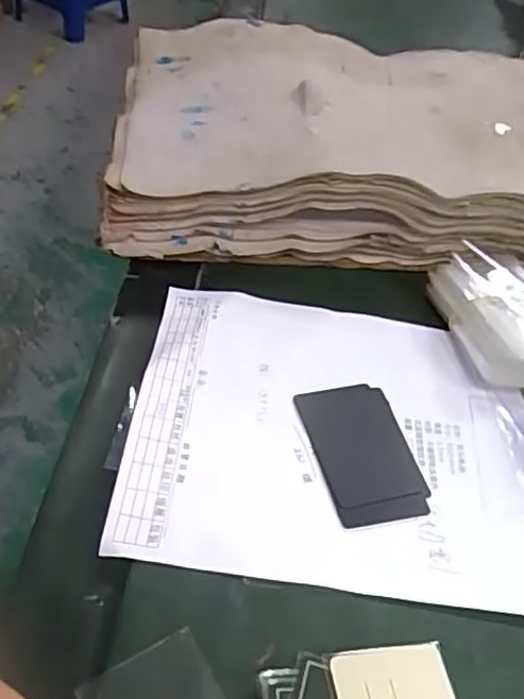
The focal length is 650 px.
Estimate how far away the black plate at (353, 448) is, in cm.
39.6
